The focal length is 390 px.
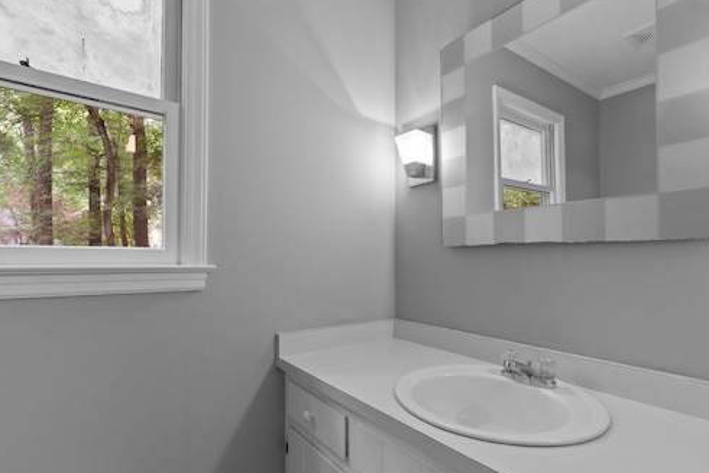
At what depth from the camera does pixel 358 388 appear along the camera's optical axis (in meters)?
1.16

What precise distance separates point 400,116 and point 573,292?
3.68ft

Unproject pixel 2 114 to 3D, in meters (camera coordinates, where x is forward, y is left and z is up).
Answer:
(1.13, 1.00, 0.34)

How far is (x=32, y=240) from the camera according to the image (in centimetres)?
115

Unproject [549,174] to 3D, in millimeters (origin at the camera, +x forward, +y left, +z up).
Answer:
(1301, -634, 199)

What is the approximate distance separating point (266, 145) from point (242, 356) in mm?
803

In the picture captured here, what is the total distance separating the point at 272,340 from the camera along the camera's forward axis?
1506mm

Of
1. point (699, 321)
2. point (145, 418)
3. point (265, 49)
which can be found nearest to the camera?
point (699, 321)

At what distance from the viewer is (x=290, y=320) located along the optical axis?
1.55 metres

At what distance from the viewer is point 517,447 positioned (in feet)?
2.63

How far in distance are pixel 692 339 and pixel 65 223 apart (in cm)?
178

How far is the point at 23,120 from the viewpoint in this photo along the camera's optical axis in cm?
116

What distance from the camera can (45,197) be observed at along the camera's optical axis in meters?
1.18

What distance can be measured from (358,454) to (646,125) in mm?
1216

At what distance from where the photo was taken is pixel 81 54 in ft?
4.16

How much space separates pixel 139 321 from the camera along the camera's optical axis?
1247 mm

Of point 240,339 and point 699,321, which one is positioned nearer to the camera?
point 699,321

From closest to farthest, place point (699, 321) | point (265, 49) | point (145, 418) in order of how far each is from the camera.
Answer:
1. point (699, 321)
2. point (145, 418)
3. point (265, 49)

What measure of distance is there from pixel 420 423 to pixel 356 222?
1007 millimetres

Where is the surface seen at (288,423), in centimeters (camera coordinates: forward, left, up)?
(146, 25, -71)

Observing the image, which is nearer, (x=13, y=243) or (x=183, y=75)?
(x=13, y=243)

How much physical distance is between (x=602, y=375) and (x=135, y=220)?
1540mm
